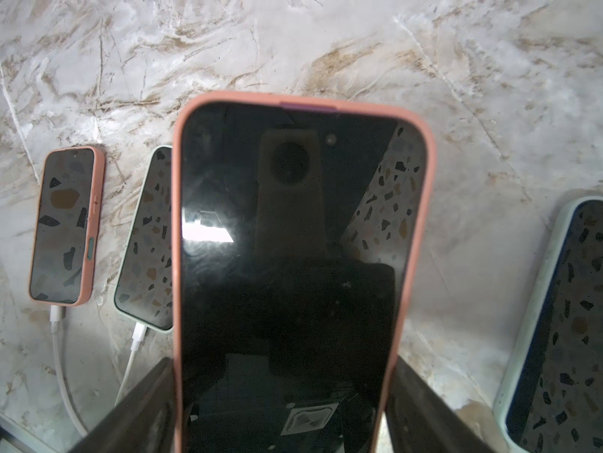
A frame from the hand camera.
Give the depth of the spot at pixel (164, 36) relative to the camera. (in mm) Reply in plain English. 254 mm from the camera.
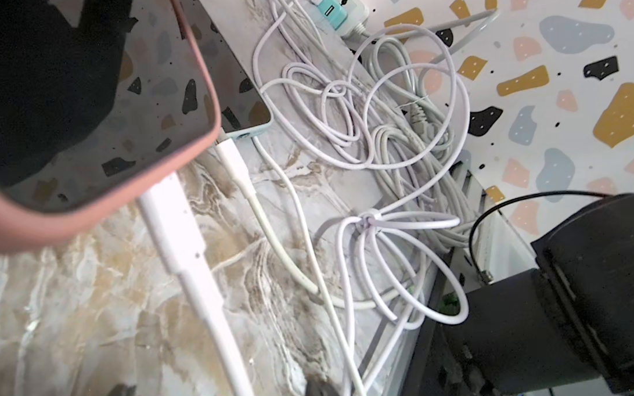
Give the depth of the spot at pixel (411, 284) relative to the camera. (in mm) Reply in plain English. 306 mm from the camera.
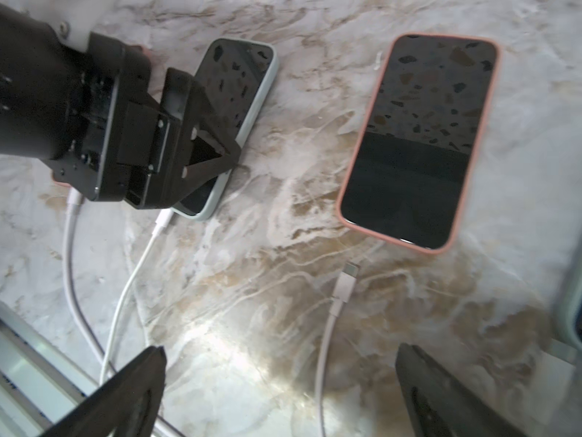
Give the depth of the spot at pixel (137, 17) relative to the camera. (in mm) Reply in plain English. 282 mm from the camera.
